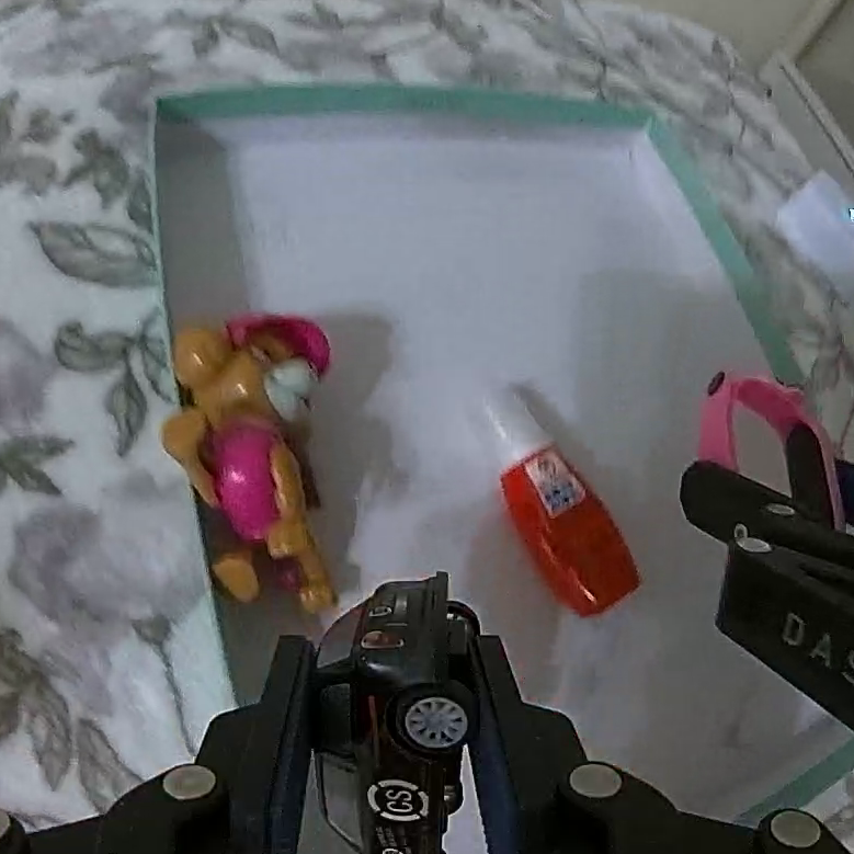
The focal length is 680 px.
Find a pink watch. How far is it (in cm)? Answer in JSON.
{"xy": [808, 450], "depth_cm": 18.0}
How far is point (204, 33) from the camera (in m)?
0.264
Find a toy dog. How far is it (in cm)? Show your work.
Location: (248, 376)
Endpoints: (244, 316), (249, 600)
Span in pixels = sqrt((249 - 244)**2 + (600 - 316)**2) = 284 px
Real span ~ 7.3 cm
Depth = focal length * real span / span in pixels = 680 * 7.3 / 284 = 17.5 cm
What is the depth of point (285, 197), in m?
0.233
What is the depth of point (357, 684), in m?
0.099
